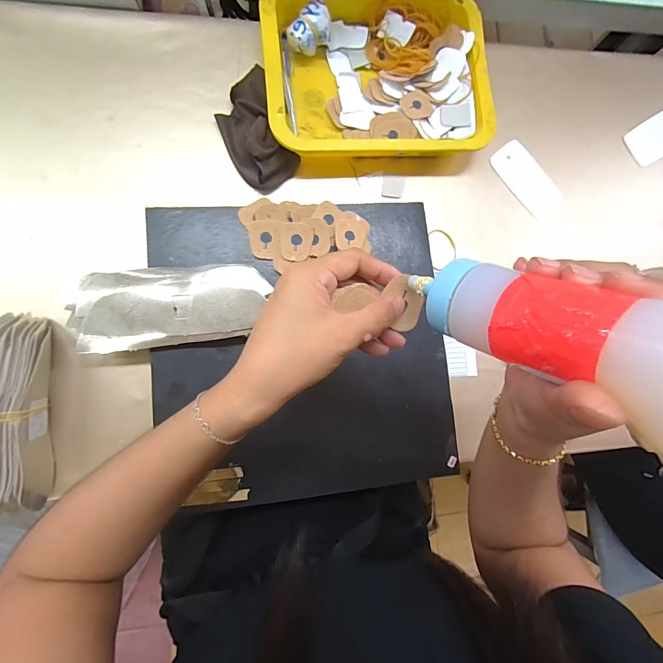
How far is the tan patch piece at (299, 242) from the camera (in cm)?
36.6
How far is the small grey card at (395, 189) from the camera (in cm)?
42.1
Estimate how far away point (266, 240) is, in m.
0.363
